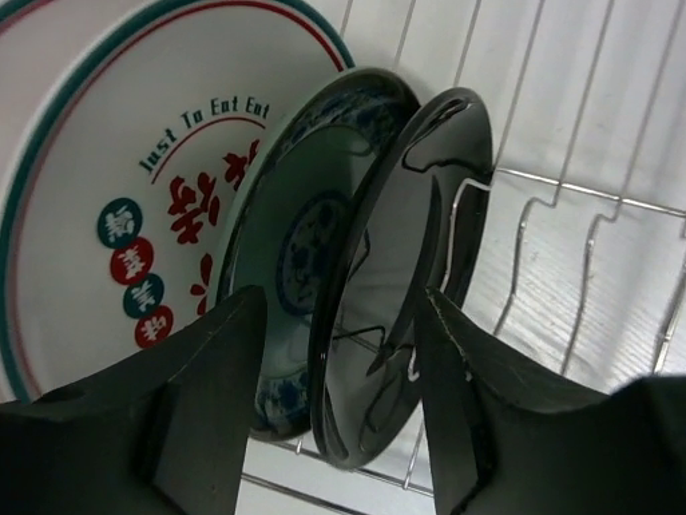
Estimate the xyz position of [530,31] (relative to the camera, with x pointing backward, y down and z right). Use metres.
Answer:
(-0.255, -0.114, 0.094)

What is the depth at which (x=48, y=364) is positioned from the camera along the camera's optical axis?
5.71 inches

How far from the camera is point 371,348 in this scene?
0.171m

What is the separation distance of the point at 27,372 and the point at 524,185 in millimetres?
225

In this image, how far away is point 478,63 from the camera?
26.1 centimetres

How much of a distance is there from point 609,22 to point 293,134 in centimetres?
18.8

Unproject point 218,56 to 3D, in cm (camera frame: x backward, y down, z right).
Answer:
(-16.4, -6.4, -4.0)

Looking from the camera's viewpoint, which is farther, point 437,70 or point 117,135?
point 437,70

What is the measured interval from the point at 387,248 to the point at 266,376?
0.070 metres

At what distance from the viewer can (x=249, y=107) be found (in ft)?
0.614

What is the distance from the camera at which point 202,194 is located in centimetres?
18.2

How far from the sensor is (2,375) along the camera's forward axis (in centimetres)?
12.9

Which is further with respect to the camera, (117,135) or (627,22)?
(627,22)

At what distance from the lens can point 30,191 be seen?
125 mm

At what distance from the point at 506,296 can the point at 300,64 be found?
0.155m

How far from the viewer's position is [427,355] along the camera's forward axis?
0.387 ft

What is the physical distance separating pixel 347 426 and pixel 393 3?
210mm

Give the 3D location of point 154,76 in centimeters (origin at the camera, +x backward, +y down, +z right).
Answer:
(-14.8, -5.2, -5.4)

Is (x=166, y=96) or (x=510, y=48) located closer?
(x=166, y=96)

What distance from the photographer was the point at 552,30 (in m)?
0.254

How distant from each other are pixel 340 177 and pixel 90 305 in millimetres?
97

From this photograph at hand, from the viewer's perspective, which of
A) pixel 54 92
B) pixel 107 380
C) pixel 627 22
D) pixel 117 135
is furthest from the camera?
pixel 627 22

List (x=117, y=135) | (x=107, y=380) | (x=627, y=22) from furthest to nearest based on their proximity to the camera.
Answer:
(x=627, y=22) > (x=117, y=135) > (x=107, y=380)
